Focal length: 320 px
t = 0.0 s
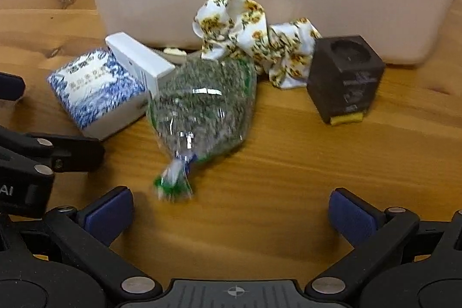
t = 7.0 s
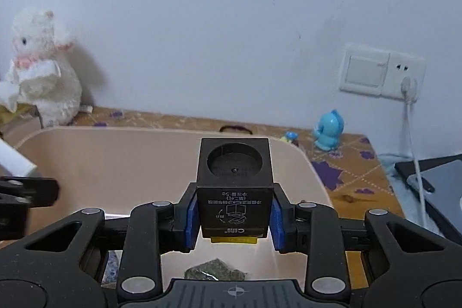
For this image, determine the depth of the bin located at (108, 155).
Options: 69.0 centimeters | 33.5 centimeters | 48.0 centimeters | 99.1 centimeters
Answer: 33.5 centimeters
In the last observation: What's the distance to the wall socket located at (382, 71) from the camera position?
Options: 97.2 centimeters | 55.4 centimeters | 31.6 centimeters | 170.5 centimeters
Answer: 55.4 centimeters
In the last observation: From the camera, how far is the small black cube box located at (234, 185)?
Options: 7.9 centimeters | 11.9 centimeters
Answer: 11.9 centimeters
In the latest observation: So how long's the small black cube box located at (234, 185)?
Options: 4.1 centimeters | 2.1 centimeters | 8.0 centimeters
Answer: 4.1 centimeters
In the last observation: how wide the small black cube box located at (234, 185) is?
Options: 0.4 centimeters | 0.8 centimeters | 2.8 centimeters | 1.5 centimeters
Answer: 2.8 centimeters
